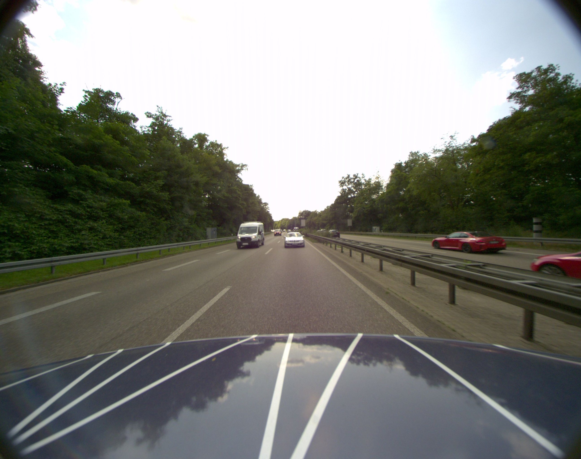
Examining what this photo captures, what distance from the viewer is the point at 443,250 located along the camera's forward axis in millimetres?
15806

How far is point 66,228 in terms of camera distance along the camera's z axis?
34.5ft

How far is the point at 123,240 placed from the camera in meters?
13.1

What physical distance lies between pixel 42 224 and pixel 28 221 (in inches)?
17.5

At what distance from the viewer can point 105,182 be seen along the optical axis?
12.3 metres

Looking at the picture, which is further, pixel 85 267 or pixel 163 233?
pixel 163 233

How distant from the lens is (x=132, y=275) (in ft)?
27.6

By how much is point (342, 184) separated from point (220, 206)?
1955 inches

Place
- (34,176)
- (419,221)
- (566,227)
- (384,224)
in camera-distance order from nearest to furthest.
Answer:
1. (34,176)
2. (566,227)
3. (419,221)
4. (384,224)

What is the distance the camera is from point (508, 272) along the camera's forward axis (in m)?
8.33

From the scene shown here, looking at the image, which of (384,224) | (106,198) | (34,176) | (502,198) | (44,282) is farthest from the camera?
(384,224)

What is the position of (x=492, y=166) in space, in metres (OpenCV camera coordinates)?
(16.37, -5.28, 16.60)

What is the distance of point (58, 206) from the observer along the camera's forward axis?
11.0 m

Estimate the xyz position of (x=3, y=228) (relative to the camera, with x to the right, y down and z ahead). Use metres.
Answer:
(-11.64, -0.15, 8.24)

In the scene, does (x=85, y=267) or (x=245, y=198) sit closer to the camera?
(x=85, y=267)

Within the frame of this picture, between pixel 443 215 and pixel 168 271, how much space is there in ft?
102

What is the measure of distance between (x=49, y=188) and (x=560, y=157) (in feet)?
100

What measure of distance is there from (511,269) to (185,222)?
2359cm

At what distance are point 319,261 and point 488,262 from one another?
879cm

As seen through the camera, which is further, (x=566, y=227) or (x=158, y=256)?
(x=566, y=227)

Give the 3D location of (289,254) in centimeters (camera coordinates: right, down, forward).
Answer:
(-16, 151, 1333)

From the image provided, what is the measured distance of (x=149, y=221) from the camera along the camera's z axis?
54.1 feet

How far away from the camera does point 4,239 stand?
326 inches
